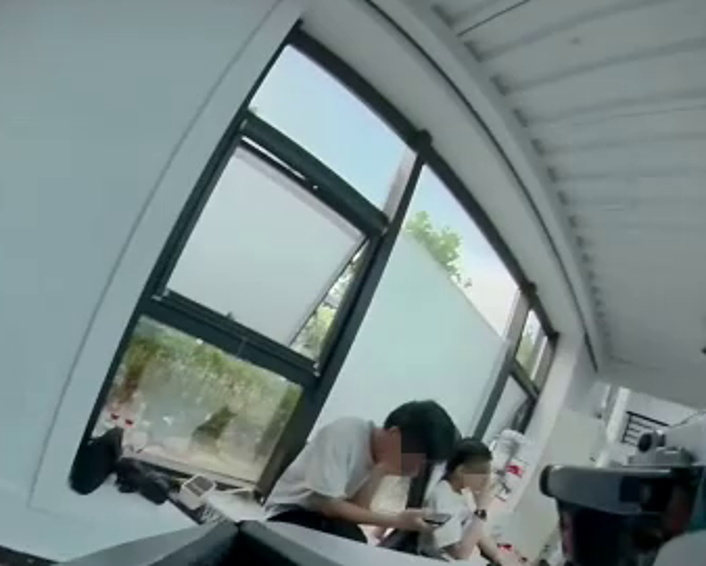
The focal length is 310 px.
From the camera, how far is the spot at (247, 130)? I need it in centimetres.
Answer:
127.4 centimetres
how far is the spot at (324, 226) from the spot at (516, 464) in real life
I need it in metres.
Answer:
1.910 metres
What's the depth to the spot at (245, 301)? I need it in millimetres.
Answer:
1371 millimetres
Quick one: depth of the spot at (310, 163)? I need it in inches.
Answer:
57.7 inches
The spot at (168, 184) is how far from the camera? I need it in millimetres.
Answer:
841 millimetres
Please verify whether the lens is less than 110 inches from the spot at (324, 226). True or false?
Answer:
True
